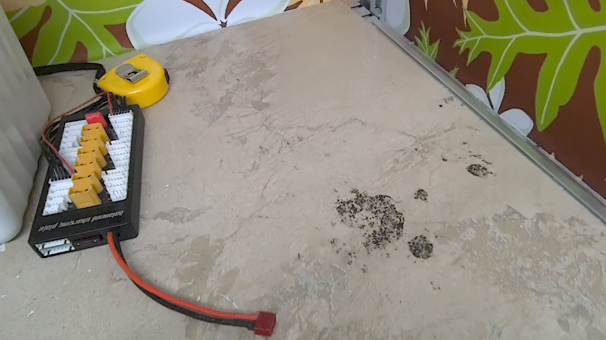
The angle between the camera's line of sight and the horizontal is 45 deg.
